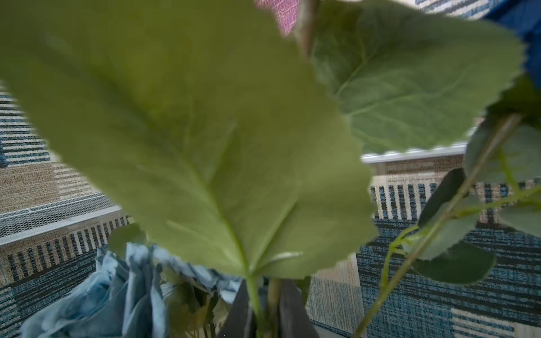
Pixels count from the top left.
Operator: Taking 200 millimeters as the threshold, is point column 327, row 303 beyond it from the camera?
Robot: yes
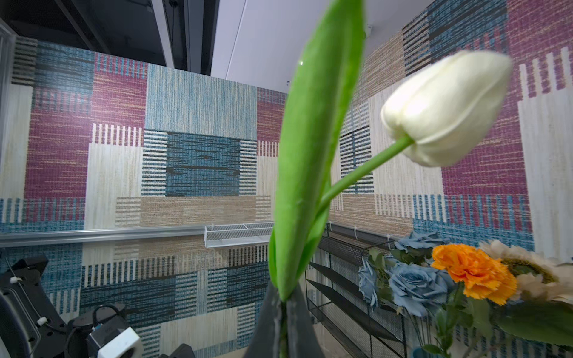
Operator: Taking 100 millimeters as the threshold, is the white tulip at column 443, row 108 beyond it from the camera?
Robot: no
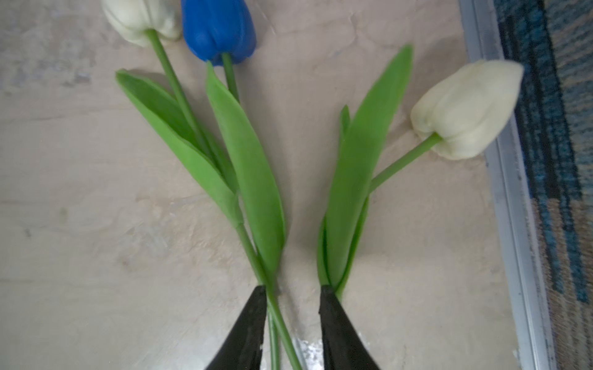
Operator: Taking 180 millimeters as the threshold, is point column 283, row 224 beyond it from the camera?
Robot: no
